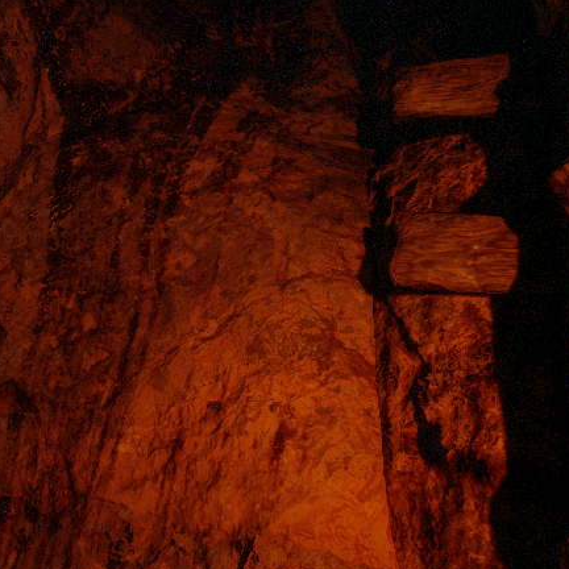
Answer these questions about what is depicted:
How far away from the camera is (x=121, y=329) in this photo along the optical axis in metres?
1.79

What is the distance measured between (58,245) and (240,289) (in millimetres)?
1050

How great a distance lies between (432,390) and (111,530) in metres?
1.18

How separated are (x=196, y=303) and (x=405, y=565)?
44.4 inches

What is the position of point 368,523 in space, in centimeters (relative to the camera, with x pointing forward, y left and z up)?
(117, -23, -68)

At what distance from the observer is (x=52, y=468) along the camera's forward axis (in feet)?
5.26

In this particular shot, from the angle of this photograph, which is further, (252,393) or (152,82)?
(152,82)

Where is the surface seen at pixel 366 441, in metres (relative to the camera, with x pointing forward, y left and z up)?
(1.29, -0.25, -0.49)

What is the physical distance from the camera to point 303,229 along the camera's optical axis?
1.76 meters

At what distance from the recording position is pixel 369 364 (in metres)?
1.44

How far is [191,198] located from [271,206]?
1.32ft

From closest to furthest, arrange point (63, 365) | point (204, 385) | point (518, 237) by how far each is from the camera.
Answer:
point (518, 237) < point (204, 385) < point (63, 365)

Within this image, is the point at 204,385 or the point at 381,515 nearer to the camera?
the point at 381,515

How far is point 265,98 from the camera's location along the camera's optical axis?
239 cm

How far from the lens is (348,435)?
1.29 metres

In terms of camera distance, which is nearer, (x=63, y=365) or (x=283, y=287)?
(x=283, y=287)

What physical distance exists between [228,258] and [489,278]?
3.16 feet

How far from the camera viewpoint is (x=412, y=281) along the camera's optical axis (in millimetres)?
1275

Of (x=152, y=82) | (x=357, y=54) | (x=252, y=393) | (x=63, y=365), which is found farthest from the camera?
(x=357, y=54)

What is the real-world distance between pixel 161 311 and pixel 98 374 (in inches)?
15.0

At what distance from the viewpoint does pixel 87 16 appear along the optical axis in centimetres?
226

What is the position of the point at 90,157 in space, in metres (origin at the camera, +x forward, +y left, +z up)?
(2.16, 1.02, 0.66)

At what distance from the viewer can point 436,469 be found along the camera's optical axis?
3.81 feet
